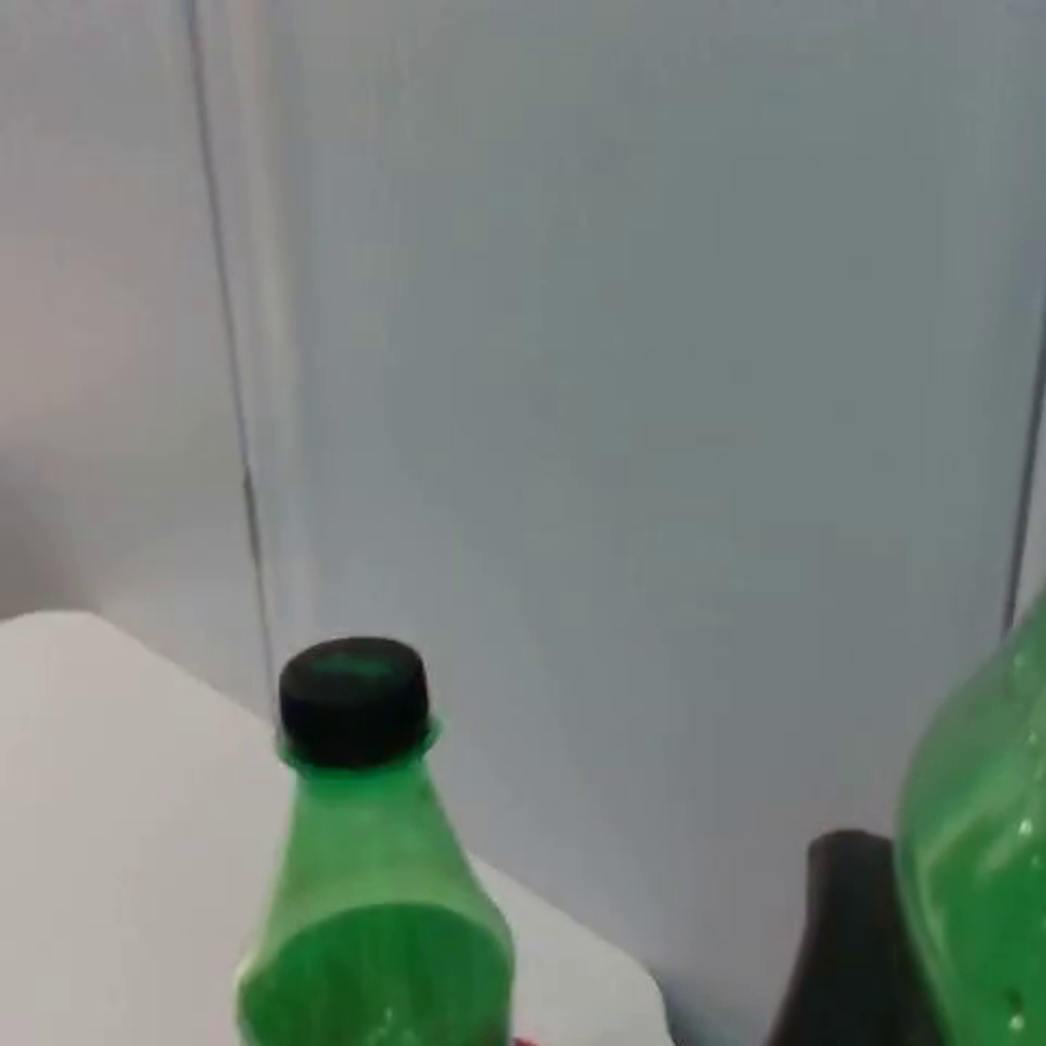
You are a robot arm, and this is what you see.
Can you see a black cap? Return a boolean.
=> true
